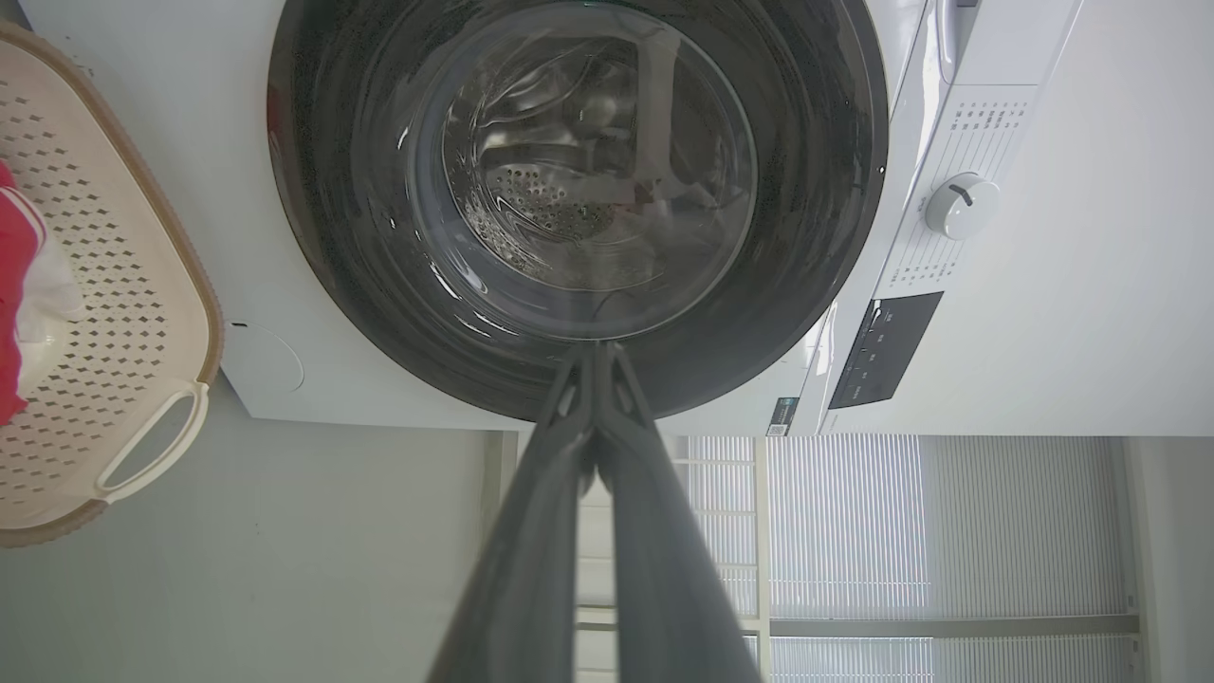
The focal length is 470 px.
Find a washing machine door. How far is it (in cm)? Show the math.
Location: (351, 266)
Edge pixels: (285, 210), (873, 210)
Apparent size = 873 − 285 = 588 px
Physical size ≈ 48.8 cm
Depth = focal length × physical size / apparent size = 470 × 48.8 / 588 = 39.0 cm
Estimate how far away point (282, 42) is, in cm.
32.1
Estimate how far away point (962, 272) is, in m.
0.47
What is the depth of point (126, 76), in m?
0.36
